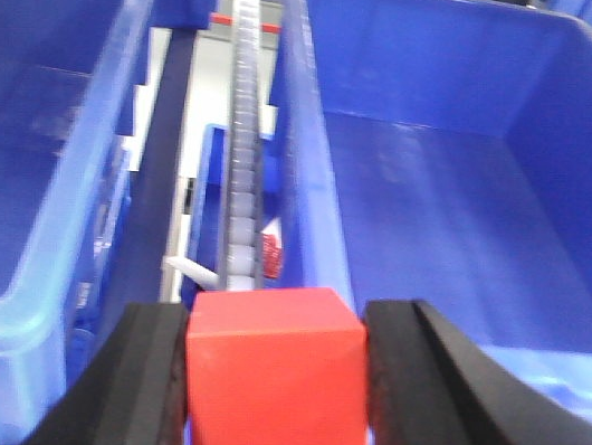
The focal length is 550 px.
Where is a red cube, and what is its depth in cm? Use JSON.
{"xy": [278, 357], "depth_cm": 9.8}
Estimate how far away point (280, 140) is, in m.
0.579
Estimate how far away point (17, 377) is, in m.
0.271
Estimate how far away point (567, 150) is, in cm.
61.0
